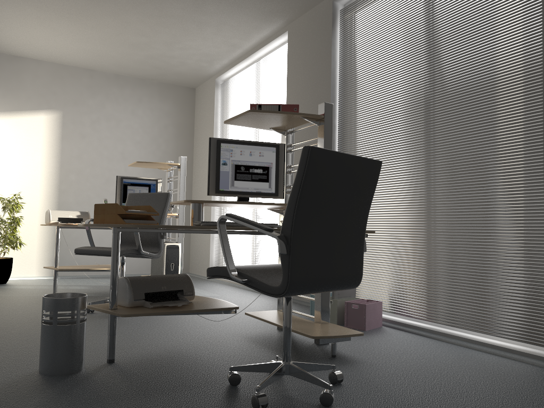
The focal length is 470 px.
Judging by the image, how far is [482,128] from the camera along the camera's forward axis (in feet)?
10.2

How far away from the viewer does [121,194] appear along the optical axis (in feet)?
17.7

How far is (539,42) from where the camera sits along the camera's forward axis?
110 inches

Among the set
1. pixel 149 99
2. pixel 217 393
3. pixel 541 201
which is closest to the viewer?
pixel 217 393

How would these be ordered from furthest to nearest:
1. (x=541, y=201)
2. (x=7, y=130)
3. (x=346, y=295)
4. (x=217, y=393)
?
(x=7, y=130)
(x=346, y=295)
(x=541, y=201)
(x=217, y=393)

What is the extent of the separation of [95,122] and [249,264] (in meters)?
3.14

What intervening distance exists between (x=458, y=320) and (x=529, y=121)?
4.49 feet

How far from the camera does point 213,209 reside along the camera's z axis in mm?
6831

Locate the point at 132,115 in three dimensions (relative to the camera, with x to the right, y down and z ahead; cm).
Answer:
(-210, -133, 709)

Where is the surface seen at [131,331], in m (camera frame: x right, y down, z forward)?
(-0.97, 0.88, 3.25)

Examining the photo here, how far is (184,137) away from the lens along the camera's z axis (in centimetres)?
749

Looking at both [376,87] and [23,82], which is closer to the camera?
[376,87]

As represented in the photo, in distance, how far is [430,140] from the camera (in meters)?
3.48

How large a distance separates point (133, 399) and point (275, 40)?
4.47 meters

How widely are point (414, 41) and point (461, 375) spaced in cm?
248

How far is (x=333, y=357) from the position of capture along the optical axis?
2703 mm

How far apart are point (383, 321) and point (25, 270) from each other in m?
4.91

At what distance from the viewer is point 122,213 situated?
8.33 feet

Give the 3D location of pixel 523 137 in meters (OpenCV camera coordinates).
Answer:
(1.53, -0.41, 2.86)

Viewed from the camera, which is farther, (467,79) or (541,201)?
(467,79)

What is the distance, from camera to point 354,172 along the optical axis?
6.56 ft

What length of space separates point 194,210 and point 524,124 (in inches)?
81.2

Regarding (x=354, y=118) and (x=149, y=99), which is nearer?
(x=354, y=118)
